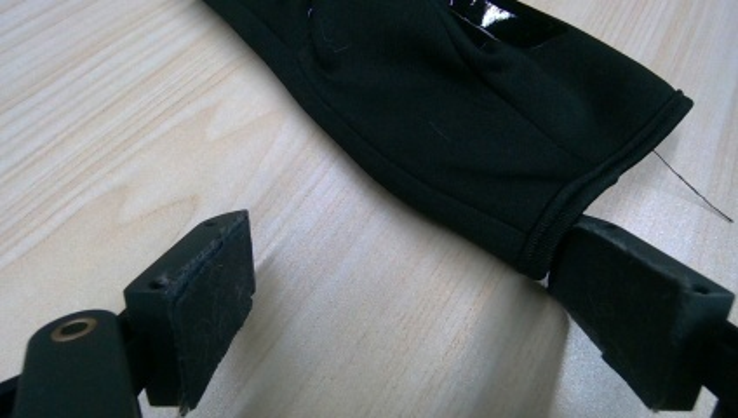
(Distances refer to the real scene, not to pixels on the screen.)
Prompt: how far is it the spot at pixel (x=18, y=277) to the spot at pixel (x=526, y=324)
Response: About 142 mm

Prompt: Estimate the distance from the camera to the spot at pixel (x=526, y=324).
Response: About 101 mm

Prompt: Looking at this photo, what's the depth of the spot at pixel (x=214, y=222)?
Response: About 84 mm

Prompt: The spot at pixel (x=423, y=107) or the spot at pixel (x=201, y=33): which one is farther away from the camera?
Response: The spot at pixel (x=201, y=33)

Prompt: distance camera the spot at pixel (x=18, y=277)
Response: About 106 mm

